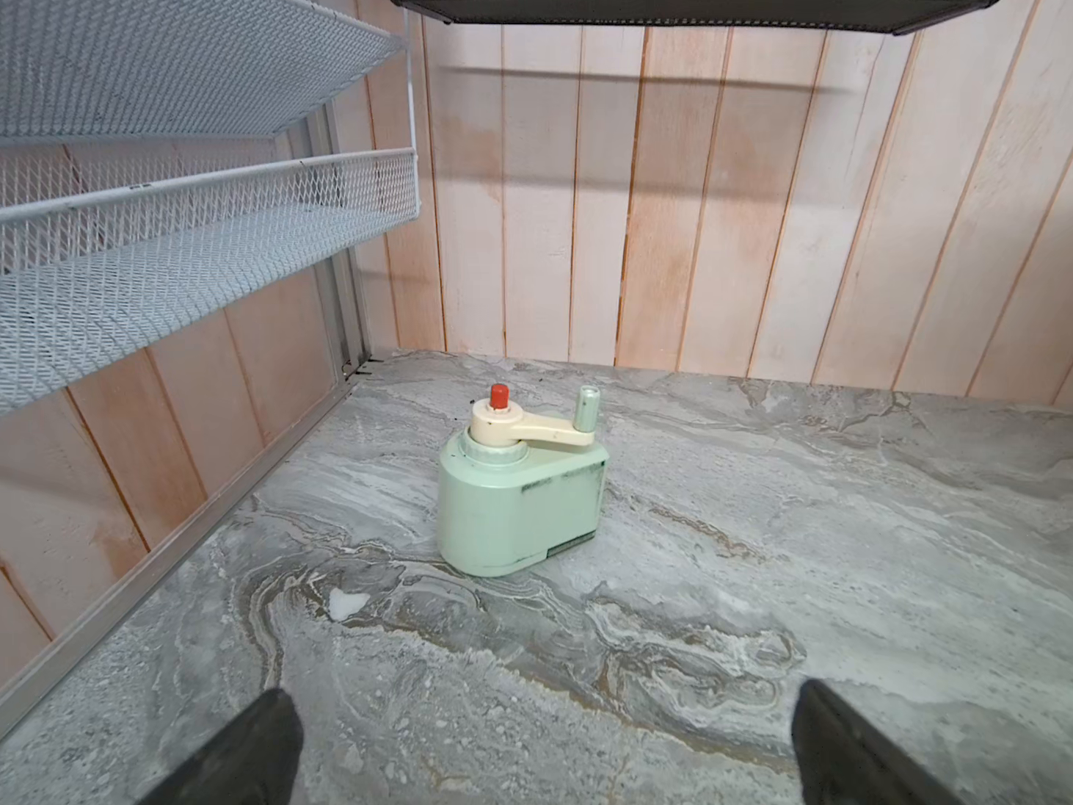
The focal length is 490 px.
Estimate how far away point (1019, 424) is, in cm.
41.5
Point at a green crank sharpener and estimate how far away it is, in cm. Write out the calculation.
Position in the image: (519, 466)
Endpoints: (440, 479), (604, 482)
Apparent span = sqrt((604 - 440)**2 + (482 - 479)**2) = 164 px
True span ~ 8.7 cm
Distance = focal length * true span / apparent span = 490 * 8.7 / 164 = 26.0 cm
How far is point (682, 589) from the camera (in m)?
0.263
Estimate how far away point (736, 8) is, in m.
0.291
